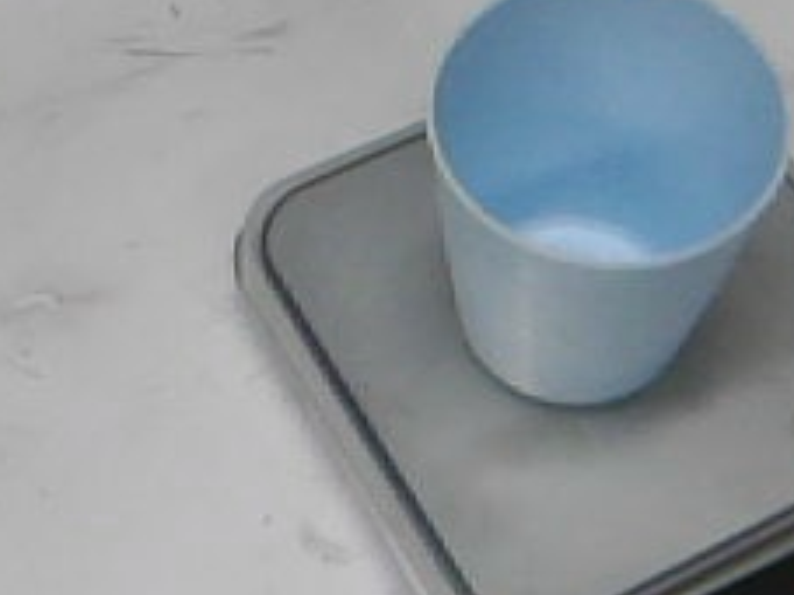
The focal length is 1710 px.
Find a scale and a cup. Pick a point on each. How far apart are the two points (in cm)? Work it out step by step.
Scale: pixel (778, 533), depth: about 40.8 cm
Cup: pixel (606, 113), depth: about 39.3 cm
Gap across the image: about 10.6 cm
Depth gap = 40.8 - 39.3 = 1.5 cm
Total distance = sqrt(gap across the image^2 + depth gap^2) = sqrt(10.6^2 + 1.5^2) = 10.7 cm
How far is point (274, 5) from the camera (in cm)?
52.0
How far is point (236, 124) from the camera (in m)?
0.499
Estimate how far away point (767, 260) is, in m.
0.439
